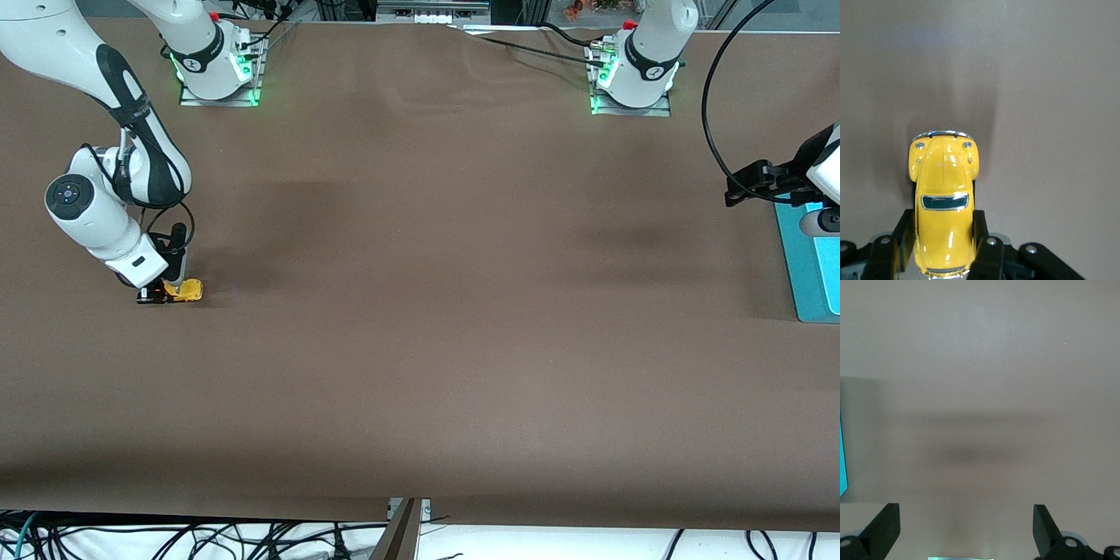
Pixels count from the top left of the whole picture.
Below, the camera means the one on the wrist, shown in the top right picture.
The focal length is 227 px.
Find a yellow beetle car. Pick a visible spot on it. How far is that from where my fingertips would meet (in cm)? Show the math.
Where the fingertips would meet: at (945, 223), depth ≈ 16.4 cm
Yellow beetle car: at (944, 204), depth ≈ 14.3 cm
Ahead = object depth - fingertip depth = 14.3 - 16.4 = -2.1 cm
Right of the fingertips ≈ 0.0 cm
Down from the fingertips ≈ -1.9 cm
Distance = sqrt(ahead^2 + right^2 + down^2) = sqrt((-2.1)^2 + 0.0^2 + (-1.9)^2) = 2.8 cm
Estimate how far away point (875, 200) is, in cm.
16.9
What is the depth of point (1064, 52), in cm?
16.3
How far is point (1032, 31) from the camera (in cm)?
15.8
